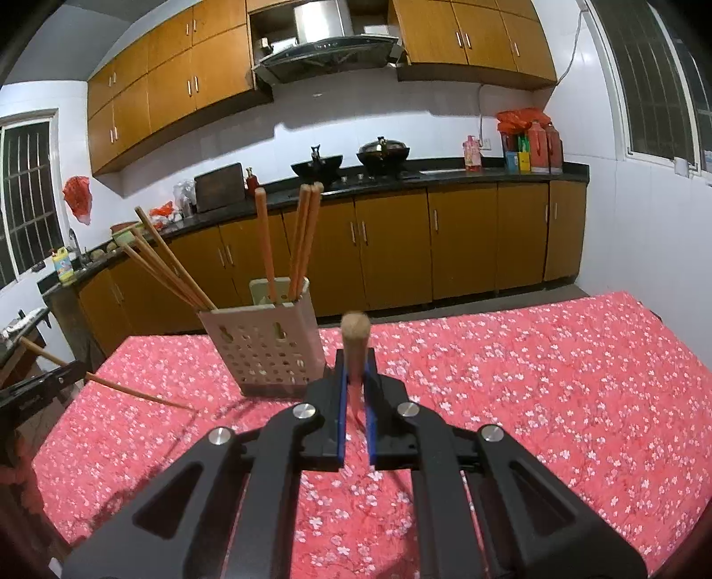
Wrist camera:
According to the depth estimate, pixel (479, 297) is 164.8cm from the camera.
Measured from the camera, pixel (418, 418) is 7.6cm away.
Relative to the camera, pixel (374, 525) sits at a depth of 17.6cm.
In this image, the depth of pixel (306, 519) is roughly 18.5cm.
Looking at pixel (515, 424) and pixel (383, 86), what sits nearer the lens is pixel (515, 424).
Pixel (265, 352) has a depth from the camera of 30.5cm.
